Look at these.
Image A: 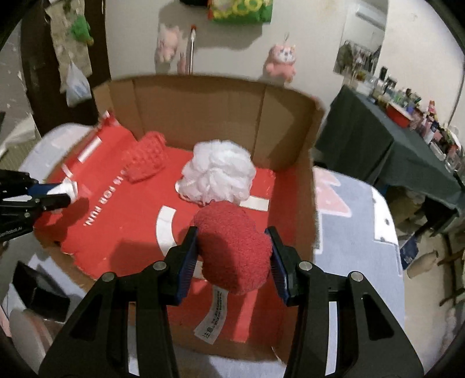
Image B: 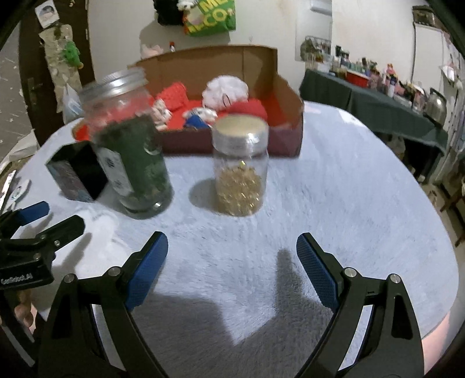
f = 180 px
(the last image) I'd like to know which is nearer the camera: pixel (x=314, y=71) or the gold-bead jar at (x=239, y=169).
the gold-bead jar at (x=239, y=169)
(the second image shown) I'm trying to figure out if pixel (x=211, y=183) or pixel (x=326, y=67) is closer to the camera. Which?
pixel (x=211, y=183)
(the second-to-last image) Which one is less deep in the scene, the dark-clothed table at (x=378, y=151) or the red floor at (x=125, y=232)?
the red floor
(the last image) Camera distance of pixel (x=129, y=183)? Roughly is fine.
125 mm
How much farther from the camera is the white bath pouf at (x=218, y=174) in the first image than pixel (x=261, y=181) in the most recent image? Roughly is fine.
65 mm
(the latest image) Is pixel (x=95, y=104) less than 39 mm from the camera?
nope
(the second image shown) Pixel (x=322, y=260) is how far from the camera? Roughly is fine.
76 mm
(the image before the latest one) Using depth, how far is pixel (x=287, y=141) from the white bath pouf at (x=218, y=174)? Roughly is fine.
115 mm
